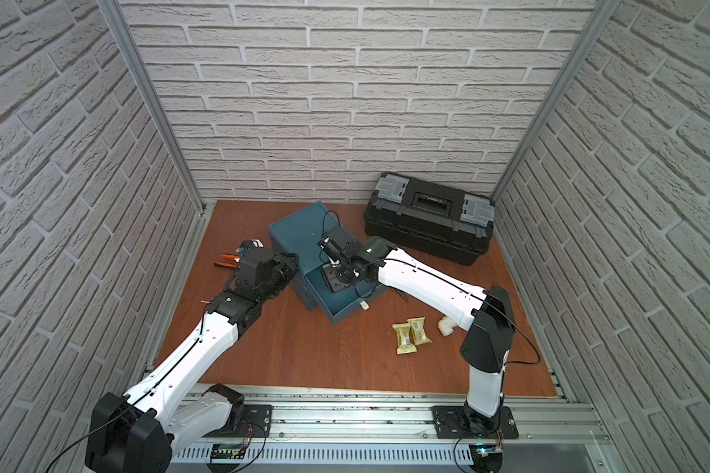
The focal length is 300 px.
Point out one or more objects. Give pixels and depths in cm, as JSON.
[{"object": "black plastic toolbox", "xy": [433, 218], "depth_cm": 97.0}]
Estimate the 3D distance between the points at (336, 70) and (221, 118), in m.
0.395
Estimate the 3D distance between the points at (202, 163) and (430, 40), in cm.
83.8
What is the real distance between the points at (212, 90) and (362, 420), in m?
1.018
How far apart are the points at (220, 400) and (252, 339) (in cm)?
24.9
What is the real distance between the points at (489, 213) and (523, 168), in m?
0.246
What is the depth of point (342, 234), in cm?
64.4
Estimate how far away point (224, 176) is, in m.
1.164
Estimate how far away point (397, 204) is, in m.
1.002
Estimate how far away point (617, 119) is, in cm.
70.9
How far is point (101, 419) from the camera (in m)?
0.397
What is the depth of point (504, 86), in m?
0.898
